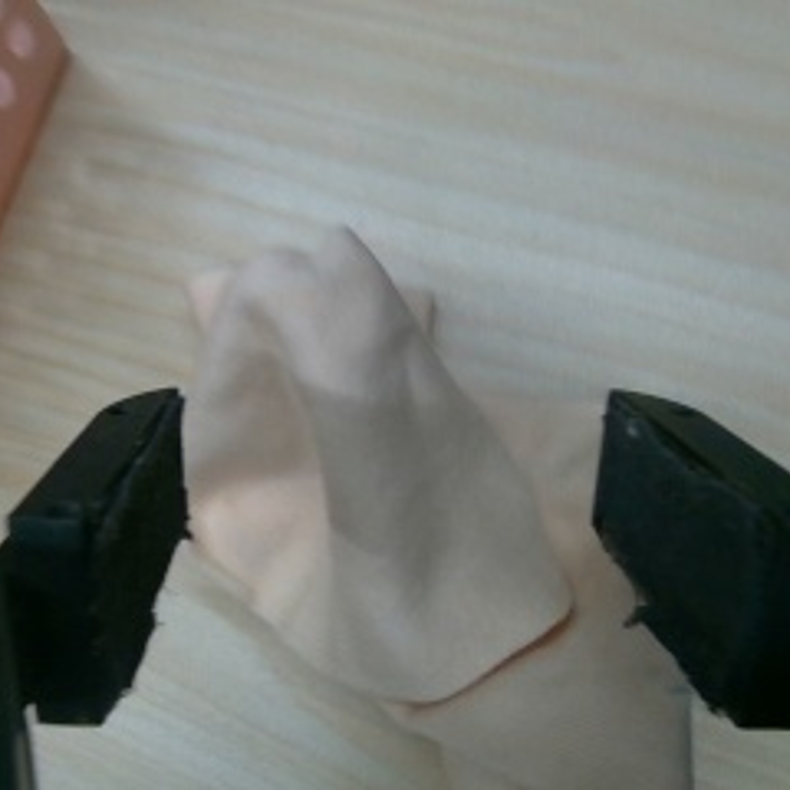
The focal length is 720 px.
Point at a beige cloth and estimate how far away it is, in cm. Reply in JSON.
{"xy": [393, 531], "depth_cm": 16.2}
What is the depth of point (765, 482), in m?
0.073
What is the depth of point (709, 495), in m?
0.075
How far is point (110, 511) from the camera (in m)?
0.072
